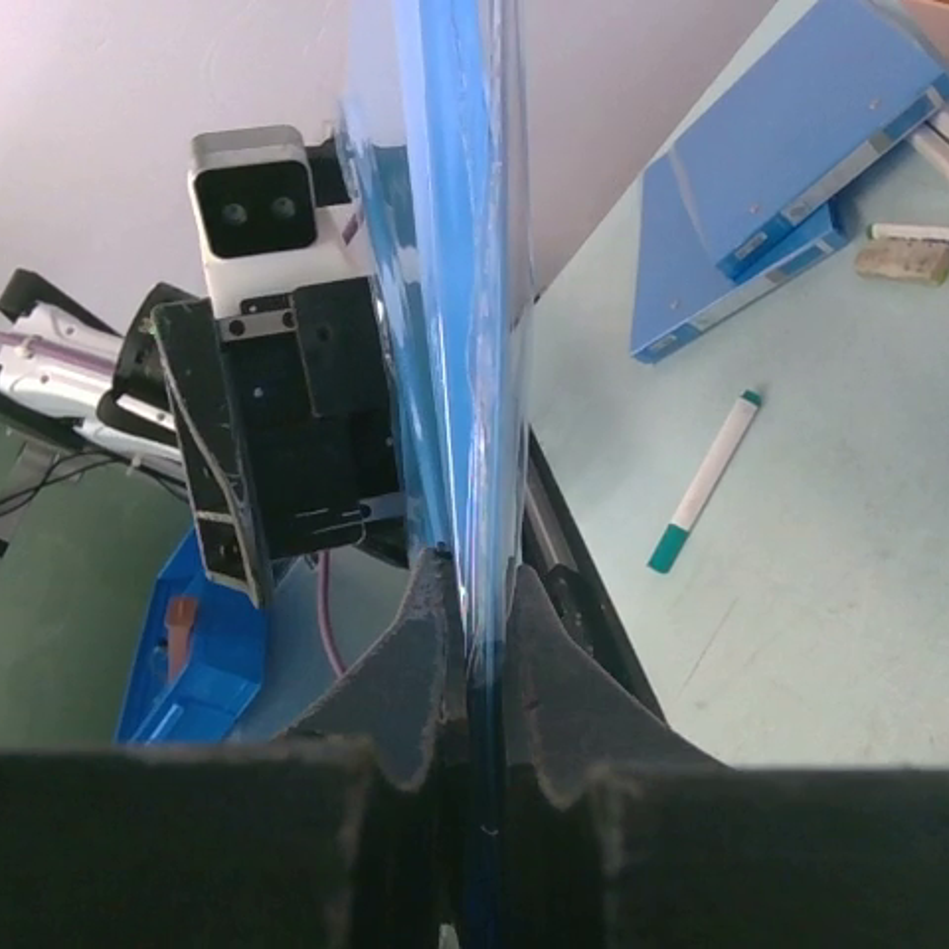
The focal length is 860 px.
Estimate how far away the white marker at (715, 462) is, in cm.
52.1
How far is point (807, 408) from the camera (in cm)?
48.5
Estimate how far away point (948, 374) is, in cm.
42.3
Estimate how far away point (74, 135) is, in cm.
71.4
